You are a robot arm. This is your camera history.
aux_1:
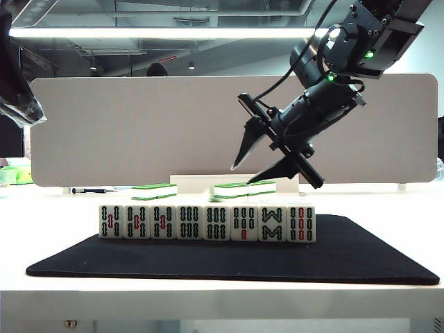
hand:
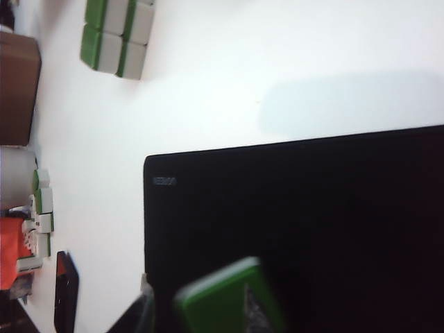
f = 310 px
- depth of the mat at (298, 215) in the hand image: 15.8 centimeters.
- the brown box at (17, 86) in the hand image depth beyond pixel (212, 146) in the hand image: 43.6 centimeters.
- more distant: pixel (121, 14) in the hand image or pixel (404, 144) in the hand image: Pixel (121, 14) in the hand image.
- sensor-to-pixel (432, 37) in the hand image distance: 11.5 centimeters.
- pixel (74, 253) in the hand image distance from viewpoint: 48.5 centimeters.
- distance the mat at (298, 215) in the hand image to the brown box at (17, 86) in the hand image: 70.5 centimeters.
